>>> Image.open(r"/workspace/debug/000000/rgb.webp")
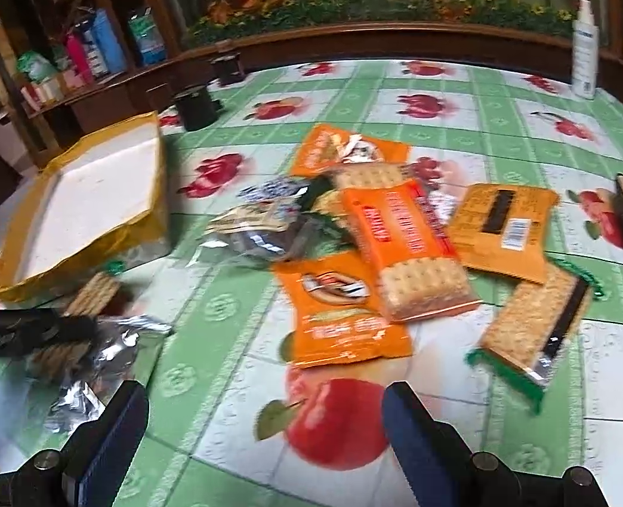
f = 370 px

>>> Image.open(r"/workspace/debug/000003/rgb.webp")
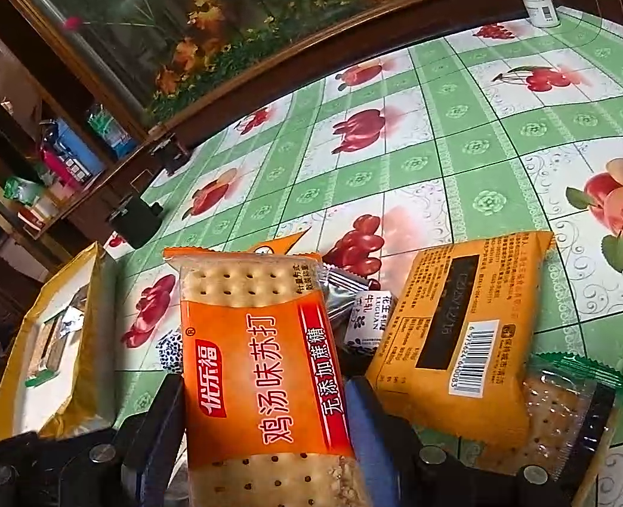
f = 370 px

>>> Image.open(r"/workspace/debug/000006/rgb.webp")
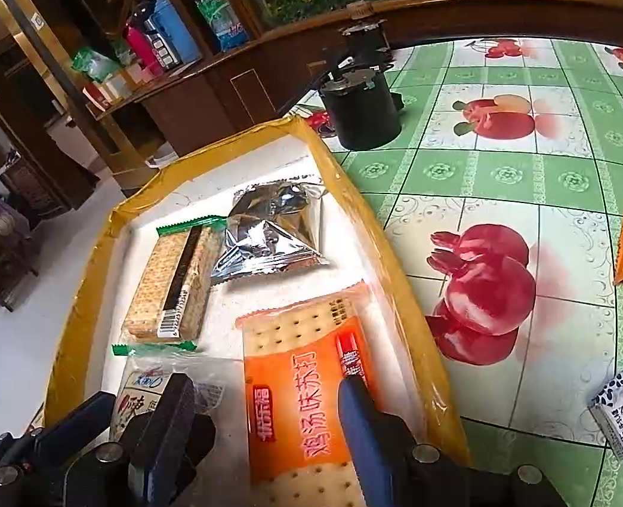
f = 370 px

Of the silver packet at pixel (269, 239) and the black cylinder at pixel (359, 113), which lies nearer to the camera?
silver packet
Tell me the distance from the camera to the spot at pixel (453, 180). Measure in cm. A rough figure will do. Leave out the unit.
24
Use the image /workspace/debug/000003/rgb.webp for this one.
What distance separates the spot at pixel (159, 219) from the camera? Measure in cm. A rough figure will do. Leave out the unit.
48
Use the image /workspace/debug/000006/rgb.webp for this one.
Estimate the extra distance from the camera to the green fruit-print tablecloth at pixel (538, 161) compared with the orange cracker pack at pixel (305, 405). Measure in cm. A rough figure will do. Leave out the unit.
8
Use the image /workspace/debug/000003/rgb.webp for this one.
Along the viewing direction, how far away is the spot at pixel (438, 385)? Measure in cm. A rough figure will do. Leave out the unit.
13
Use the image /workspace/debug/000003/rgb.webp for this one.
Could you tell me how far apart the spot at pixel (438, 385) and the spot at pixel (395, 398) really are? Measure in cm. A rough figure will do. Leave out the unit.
2
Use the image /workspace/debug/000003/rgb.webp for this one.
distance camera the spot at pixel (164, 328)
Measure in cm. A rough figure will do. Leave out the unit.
30
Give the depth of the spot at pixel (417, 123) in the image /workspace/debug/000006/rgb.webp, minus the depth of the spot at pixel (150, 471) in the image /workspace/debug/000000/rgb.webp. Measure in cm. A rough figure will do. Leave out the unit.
15
